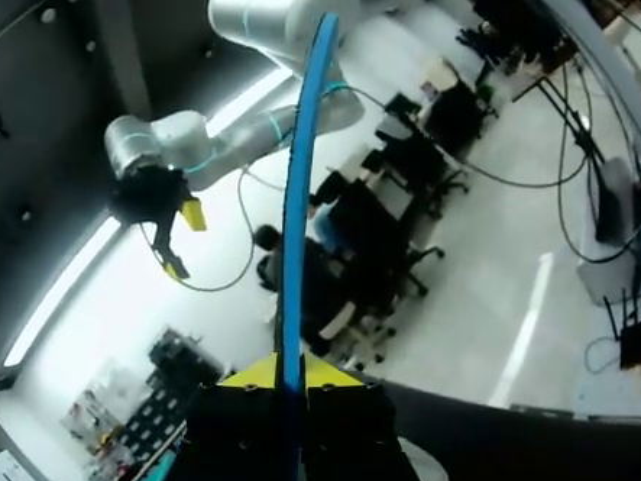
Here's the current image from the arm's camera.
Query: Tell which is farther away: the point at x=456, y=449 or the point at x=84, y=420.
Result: the point at x=84, y=420
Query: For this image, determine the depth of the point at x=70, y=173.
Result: 235 centimeters
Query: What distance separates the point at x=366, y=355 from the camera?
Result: 224 centimeters
